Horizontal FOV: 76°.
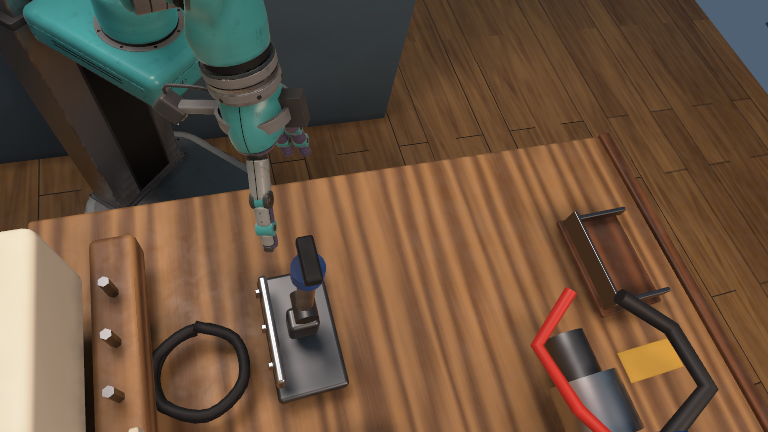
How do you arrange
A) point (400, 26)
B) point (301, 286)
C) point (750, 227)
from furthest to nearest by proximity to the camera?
1. point (750, 227)
2. point (400, 26)
3. point (301, 286)

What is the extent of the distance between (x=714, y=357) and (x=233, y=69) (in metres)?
1.10

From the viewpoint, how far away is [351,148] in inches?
78.37

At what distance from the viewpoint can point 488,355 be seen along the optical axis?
93.9 centimetres

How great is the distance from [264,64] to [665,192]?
2.23 m

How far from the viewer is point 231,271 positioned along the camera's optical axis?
92.9 cm

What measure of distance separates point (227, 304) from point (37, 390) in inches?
14.65

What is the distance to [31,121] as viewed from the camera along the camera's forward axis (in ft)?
5.18

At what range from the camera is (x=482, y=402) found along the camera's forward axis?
89.6 cm

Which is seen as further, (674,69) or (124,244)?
(674,69)

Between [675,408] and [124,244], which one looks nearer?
[124,244]

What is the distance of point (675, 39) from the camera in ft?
8.86

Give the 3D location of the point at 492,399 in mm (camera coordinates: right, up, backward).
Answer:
(197, -334, -902)

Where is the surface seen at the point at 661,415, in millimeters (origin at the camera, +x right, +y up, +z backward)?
(528, -380, -942)

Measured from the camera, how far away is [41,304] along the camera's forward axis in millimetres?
589

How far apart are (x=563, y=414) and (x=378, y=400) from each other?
1.042 ft

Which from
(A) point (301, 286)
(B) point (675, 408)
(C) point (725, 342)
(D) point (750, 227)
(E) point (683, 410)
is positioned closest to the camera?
(A) point (301, 286)

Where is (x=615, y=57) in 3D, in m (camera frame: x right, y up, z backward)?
(1.188, 0.813, -2.542)

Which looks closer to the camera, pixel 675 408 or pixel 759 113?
pixel 675 408

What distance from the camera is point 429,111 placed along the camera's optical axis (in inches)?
84.80

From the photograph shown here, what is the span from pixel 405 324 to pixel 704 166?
6.619 ft

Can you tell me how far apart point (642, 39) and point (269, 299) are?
8.693ft

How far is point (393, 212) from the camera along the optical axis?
41.32 inches
